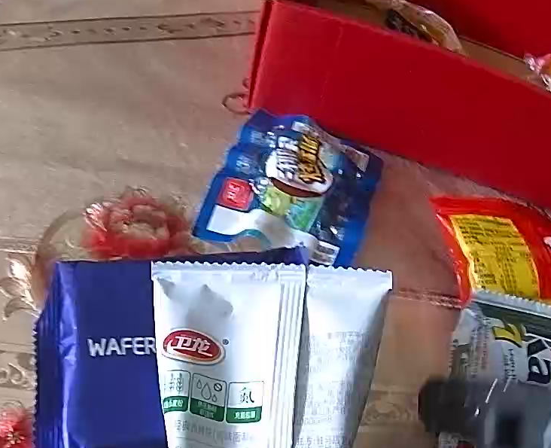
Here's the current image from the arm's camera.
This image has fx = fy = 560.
the surface at column 436, row 95/the surface at column 247, row 294 farther from lens: the surface at column 436, row 95
depth to the surface at column 241, row 182: 24.2 cm
3D dist the surface at column 160, row 34 to the surface at column 241, row 182: 14.7 cm
